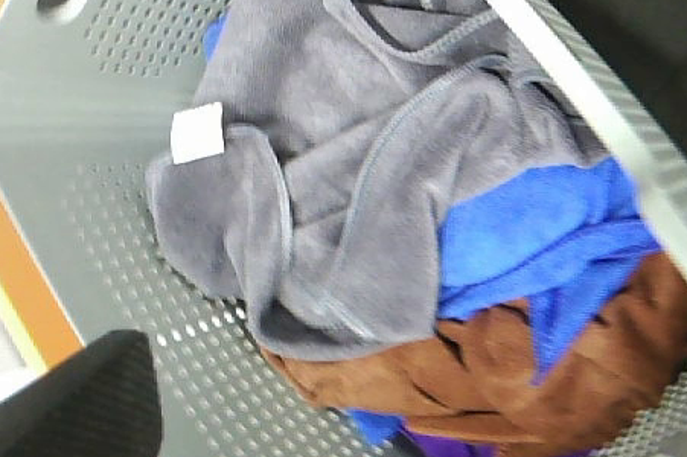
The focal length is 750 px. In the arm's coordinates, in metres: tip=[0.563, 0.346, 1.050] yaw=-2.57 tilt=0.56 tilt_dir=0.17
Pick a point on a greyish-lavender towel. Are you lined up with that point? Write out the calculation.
Greyish-lavender towel: pixel (378, 98)
Where the gripper would land: (681, 209)
Offset right in the image: about -0.183 m
Offset up in the image: about 0.028 m
Image right, in the arm's axes = (cos(yaw), sin(yaw)) = (cos(-2.57), sin(-2.57)) = (-0.841, -0.541)
Image up, in the arm's axes = (-sin(yaw), cos(yaw)) = (0.541, -0.841)
Move = offset right * image right + offset up * image up = -0.183 * (-0.841, -0.541) + 0.028 * (0.541, -0.841) = (0.169, 0.075) m
Goal = tip + move = (0.563, 0.346) + (0.169, 0.075) = (0.732, 0.421) m
Length of the move = sqrt(0.169^2 + 0.075^2) = 0.185 m
Lined up (within 0.02 m)? 0.185 >= 0.02, so no
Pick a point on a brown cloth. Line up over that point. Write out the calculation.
Brown cloth: pixel (459, 386)
Where the gripper would land: (681, 209)
Offset right in the image: about -0.124 m
Offset up in the image: about -0.124 m
Image right, in the arm's axes = (cos(yaw), sin(yaw)) = (cos(-2.57), sin(-2.57)) = (-0.841, -0.541)
Image up, in the arm's axes = (-sin(yaw), cos(yaw)) = (0.541, -0.841)
Move = offset right * image right + offset up * image up = -0.124 * (-0.841, -0.541) + (-0.124) * (0.541, -0.841) = (0.037, 0.171) m
Goal = tip + move = (0.563, 0.346) + (0.037, 0.171) = (0.600, 0.517) m
Length of the move = sqrt(0.037^2 + 0.171^2) = 0.175 m
Lined up before moving (within 0.02 m)? 0.175 >= 0.02, so no
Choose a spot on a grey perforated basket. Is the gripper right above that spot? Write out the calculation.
Grey perforated basket: pixel (79, 86)
Where the gripper would land: (681, 209)
Offset right in the image: about -0.372 m
Offset up in the image: about 0.029 m
Image right, in the arm's axes = (cos(yaw), sin(yaw)) = (cos(-2.57), sin(-2.57)) = (-0.841, -0.541)
Image up, in the arm's axes = (-sin(yaw), cos(yaw)) = (0.541, -0.841)
Move = offset right * image right + offset up * image up = -0.372 * (-0.841, -0.541) + 0.029 * (0.541, -0.841) = (0.329, 0.177) m
Goal = tip + move = (0.563, 0.346) + (0.329, 0.177) = (0.892, 0.523) m
Length of the move = sqrt(0.329^2 + 0.177^2) = 0.374 m
Lined up (within 0.02 m)? 0.374 >= 0.02, so no
